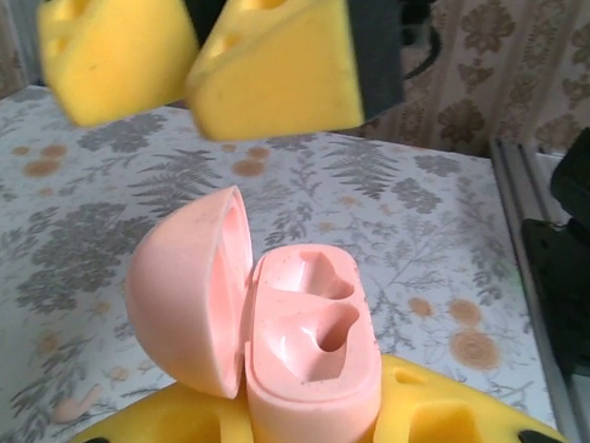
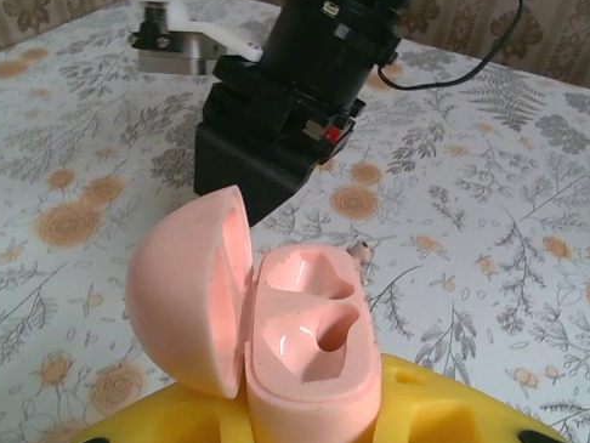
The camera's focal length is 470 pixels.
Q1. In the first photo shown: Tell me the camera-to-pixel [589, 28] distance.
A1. 57.9 centimeters

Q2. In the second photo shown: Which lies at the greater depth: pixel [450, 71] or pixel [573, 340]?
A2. pixel [450, 71]

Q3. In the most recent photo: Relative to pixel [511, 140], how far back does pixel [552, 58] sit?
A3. 14.4 centimeters

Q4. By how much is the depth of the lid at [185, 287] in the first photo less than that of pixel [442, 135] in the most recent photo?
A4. 40.7 centimeters

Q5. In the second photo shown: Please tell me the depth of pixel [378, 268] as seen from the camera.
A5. 34.0 centimeters

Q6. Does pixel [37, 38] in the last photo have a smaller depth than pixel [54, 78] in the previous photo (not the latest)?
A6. no

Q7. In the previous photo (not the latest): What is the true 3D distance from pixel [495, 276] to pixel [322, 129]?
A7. 39.4 centimeters

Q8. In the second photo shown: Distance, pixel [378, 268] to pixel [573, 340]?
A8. 13.5 centimeters

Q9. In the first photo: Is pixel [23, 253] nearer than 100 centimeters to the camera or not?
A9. yes

